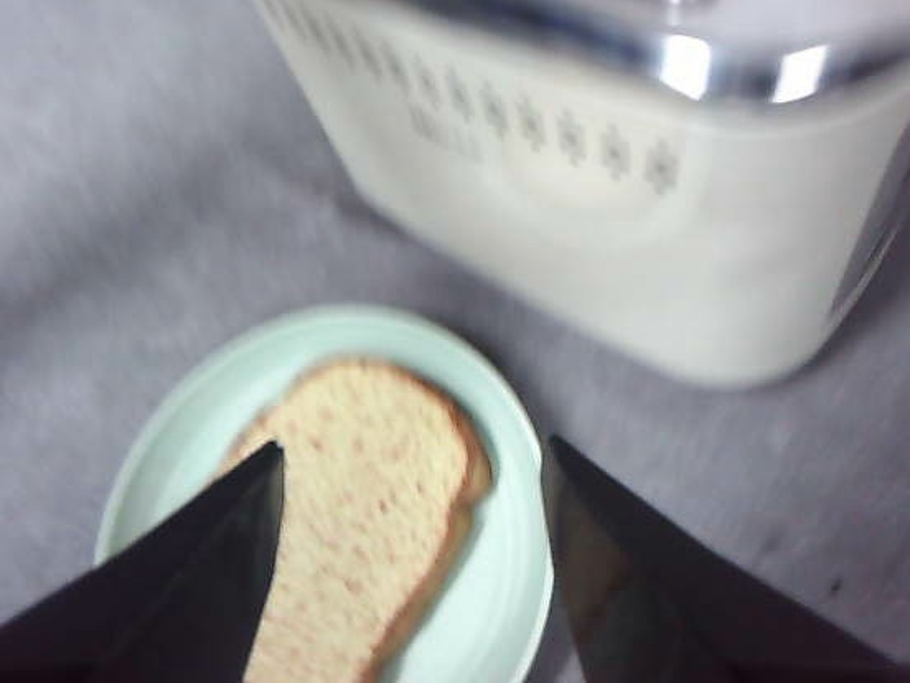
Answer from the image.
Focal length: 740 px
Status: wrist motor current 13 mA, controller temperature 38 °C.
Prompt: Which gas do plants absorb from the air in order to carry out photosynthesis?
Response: Plants absorb carbon dioxide for photosynthesis.

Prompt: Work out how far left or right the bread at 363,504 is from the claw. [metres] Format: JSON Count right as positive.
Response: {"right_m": -0.019}

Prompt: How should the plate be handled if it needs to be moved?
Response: It should be kept level so that the item resting on it does not slide off.

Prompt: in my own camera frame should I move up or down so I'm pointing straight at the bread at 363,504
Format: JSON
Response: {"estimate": "down"}

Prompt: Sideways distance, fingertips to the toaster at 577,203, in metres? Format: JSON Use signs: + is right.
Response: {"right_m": 0.054}

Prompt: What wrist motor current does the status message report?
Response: The reported wrist motor current is 13 mA.

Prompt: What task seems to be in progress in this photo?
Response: Possibly picking up bread for toasting.

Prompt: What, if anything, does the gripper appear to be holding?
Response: The jaws are open, and nothing is clearly being held between them.

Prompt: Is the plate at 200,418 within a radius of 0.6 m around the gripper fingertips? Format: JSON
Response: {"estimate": true}

